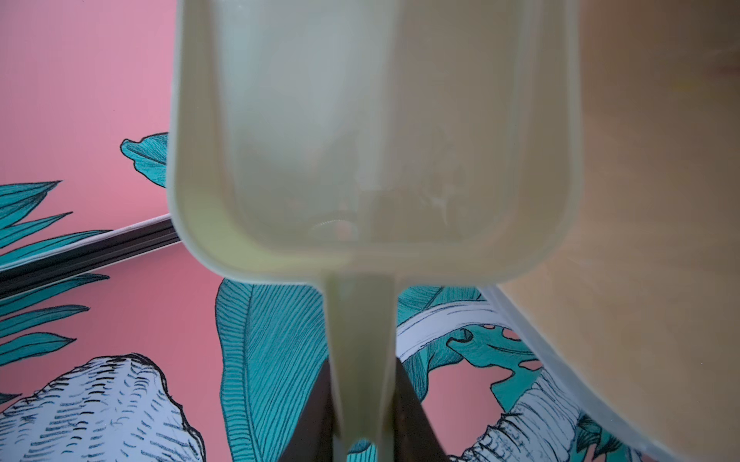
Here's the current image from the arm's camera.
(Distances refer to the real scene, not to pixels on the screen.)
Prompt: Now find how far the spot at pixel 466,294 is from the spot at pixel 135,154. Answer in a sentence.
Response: Measured in 3D, the distance from the spot at pixel 135,154 to the spot at pixel 466,294 is 0.522 m.

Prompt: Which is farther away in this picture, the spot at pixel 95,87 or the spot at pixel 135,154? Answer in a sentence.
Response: From the camera's viewpoint, the farther of the spot at pixel 95,87 and the spot at pixel 135,154 is the spot at pixel 135,154.

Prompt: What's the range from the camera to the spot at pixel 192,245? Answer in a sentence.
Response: Along the camera's viewing axis, the spot at pixel 192,245 is 0.071 m out.

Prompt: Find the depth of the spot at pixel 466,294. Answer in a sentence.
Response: Seen from the camera, the spot at pixel 466,294 lies at a depth of 0.427 m.

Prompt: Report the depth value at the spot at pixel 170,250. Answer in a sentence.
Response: As far as I can tell, the spot at pixel 170,250 is 0.460 m from the camera.

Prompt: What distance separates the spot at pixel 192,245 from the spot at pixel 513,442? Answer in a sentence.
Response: distance from the spot at pixel 192,245 to the spot at pixel 513,442 is roughly 0.456 m

